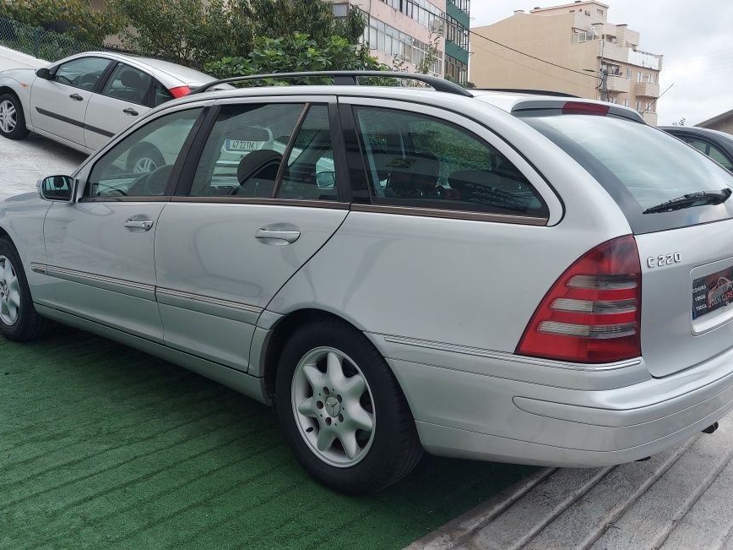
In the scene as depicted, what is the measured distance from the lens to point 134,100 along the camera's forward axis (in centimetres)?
877

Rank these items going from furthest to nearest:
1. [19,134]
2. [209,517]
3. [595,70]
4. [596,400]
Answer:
[595,70] → [19,134] → [209,517] → [596,400]

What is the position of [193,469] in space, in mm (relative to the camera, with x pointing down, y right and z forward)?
(842, -747, 3211)

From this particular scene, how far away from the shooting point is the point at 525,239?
7.82 feet

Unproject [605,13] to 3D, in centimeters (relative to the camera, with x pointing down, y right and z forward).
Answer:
(-2761, 2525, 7660)

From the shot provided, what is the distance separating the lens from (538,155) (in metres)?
2.50

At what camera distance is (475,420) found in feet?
8.26

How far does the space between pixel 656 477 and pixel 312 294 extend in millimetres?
1786

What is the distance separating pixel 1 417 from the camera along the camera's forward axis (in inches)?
144

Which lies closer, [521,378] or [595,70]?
[521,378]

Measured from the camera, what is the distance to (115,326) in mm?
3994

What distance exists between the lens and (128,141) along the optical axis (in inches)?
162

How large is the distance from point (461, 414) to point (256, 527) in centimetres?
91

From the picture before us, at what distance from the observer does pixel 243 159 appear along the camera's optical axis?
345cm

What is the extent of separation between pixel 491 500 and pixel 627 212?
1346mm

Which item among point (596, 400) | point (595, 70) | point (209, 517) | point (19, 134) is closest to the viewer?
point (596, 400)

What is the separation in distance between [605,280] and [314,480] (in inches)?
60.1

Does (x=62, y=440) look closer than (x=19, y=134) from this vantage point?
Yes

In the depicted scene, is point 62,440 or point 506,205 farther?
point 62,440

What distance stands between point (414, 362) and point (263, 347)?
82 cm

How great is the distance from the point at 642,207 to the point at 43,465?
8.65 ft

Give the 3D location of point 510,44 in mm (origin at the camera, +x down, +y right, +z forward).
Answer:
(-23587, 14743, 74463)

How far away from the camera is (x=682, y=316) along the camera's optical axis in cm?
250
